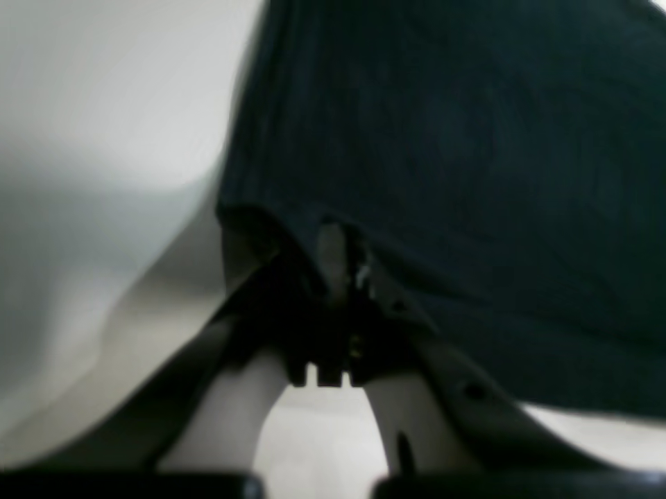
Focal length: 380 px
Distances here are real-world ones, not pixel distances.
The Euclidean distance from pixel column 445, row 413 to pixel column 66, row 387 measures 158 millimetres.
Between pixel column 66, row 387 and pixel column 445, row 413, the greater distance from the camera belongs to pixel column 66, row 387.
The distance between the camera and pixel column 523, row 332 comes out to 189 millimetres.
Between pixel column 30, row 265 and pixel column 547, row 378, the greater distance from the camera belongs to pixel column 547, row 378.
